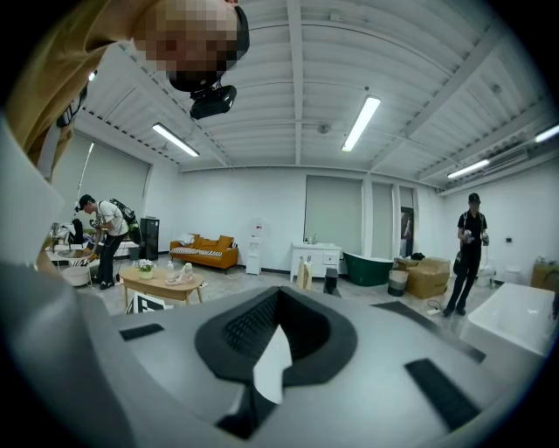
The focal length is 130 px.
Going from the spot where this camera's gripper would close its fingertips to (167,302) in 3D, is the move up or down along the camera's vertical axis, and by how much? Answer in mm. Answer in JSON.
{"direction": "down", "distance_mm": 962}

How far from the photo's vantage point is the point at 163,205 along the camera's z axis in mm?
3143

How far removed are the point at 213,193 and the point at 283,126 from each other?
253.0cm

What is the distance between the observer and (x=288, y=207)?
314.3 cm

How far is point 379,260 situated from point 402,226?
58.93 inches

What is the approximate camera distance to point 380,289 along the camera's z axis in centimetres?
207.5

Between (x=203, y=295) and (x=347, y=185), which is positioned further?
(x=347, y=185)

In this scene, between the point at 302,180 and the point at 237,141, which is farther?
the point at 302,180

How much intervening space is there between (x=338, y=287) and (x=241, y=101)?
353.8 centimetres

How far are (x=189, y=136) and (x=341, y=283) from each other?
14.467 ft

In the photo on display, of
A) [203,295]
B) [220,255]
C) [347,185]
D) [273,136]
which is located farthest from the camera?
[347,185]

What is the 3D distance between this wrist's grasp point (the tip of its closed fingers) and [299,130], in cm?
235.1

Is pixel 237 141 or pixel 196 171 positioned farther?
pixel 196 171

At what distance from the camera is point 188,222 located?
11.391ft

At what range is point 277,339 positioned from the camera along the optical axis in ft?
2.63

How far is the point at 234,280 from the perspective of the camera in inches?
94.47

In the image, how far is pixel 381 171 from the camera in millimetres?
2728

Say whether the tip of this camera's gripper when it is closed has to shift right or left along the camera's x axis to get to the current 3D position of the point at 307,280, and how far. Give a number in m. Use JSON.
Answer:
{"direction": "right", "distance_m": 0.115}

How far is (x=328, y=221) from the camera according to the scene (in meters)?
3.14

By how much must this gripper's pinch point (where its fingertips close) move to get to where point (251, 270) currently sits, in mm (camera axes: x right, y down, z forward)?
(-621, 1034, 2732)

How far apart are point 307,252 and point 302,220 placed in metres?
0.81

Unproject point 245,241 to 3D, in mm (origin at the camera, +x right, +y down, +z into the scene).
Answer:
(-849, 485, 3214)

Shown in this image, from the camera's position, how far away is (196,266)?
2.79m

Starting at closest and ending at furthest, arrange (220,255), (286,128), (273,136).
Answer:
(286,128) → (273,136) → (220,255)

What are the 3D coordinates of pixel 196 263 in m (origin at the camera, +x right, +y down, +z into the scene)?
(-2.151, 1.060, 2.981)

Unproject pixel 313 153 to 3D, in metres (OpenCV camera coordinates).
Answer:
(0.754, -1.564, 2.757)

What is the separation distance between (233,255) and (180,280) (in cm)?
196.7
